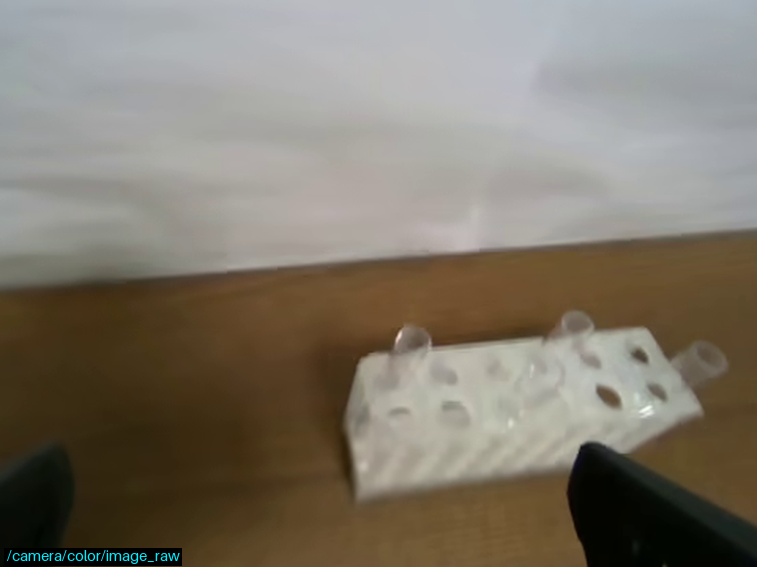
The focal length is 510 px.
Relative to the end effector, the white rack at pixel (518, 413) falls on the right.
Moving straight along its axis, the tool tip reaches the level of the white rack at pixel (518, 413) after 15 centimetres.
